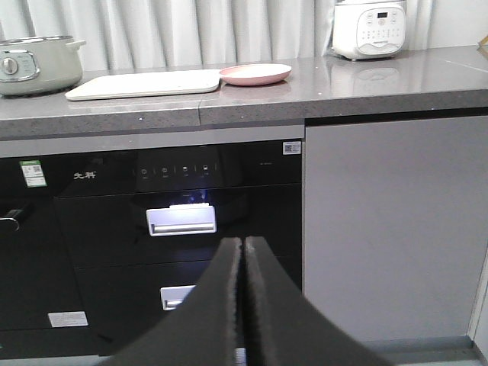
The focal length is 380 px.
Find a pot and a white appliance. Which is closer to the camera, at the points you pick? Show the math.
Pot: pixel (36, 64), depth: about 96.5 cm
White appliance: pixel (370, 27), depth: about 112.8 cm
Comparison: 96.5 < 112.8
Answer: pot
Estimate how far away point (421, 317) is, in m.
1.061
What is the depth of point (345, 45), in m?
1.201
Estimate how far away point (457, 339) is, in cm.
110.2
